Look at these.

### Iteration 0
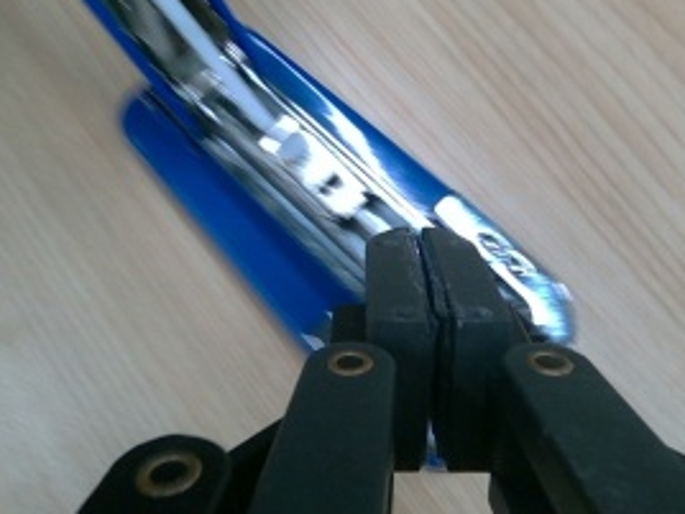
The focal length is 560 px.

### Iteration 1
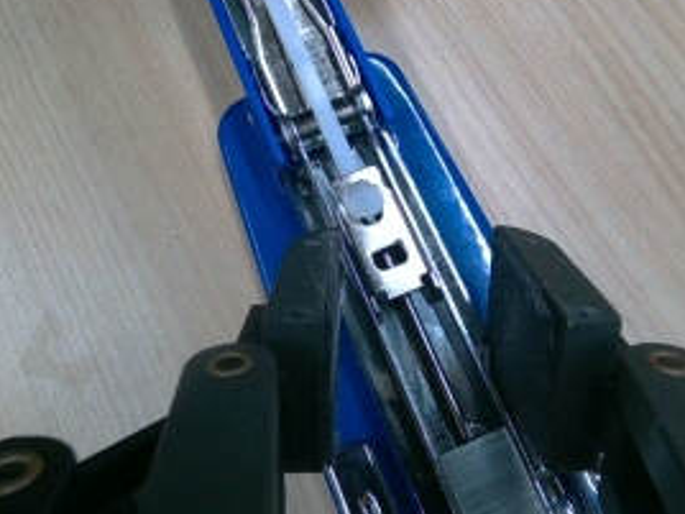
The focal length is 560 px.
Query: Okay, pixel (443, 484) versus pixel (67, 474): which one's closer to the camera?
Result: pixel (67, 474)
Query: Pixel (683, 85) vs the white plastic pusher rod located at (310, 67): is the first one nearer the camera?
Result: No
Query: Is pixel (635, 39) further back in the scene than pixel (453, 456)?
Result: Yes
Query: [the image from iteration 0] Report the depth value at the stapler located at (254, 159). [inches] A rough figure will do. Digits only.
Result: 6
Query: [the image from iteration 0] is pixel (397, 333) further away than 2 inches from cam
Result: Yes
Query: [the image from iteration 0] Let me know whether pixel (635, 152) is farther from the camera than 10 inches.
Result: No
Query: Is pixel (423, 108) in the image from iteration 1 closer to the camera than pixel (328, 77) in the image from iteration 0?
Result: Yes
